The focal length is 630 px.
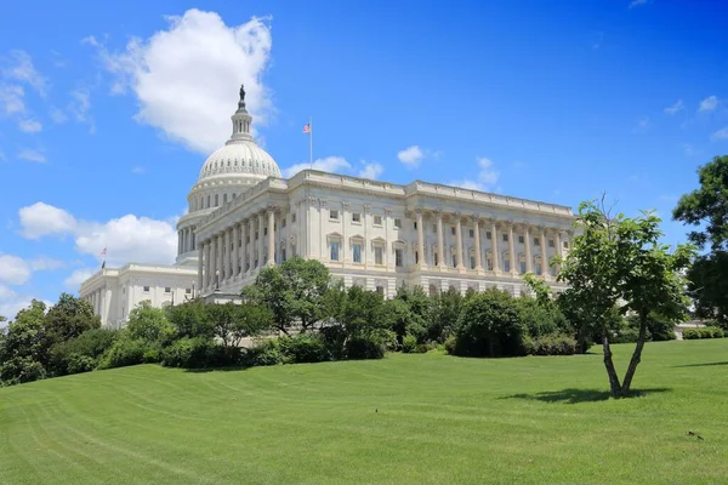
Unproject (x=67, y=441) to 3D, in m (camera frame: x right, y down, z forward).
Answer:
(-12.21, 8.22, 25.89)

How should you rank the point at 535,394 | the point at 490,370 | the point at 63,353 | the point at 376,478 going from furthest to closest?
the point at 63,353 > the point at 490,370 > the point at 535,394 > the point at 376,478

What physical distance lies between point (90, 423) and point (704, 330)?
71.3 m

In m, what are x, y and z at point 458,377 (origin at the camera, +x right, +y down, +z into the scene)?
(5.56, 8.00, 37.19)

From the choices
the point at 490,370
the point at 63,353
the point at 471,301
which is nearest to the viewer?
the point at 490,370

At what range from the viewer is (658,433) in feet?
48.6

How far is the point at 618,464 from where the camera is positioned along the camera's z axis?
1262cm

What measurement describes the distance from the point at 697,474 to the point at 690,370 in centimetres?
1753

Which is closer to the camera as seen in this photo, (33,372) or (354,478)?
(354,478)

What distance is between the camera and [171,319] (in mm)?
56875

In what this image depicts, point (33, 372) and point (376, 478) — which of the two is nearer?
point (376, 478)

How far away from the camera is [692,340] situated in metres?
69.1

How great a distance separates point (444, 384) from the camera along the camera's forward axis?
3256 centimetres

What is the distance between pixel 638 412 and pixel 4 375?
74.0m

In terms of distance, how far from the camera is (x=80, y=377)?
185ft

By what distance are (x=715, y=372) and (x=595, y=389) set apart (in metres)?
5.78

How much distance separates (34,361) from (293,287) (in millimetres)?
35591

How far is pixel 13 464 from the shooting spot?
21328 millimetres

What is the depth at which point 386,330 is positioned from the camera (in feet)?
179

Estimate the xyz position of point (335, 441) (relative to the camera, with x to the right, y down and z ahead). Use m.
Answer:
(-0.80, 5.61, 17.67)

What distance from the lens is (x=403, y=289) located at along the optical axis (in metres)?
71.8

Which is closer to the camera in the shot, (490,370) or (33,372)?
(490,370)

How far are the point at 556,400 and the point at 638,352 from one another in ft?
10.2
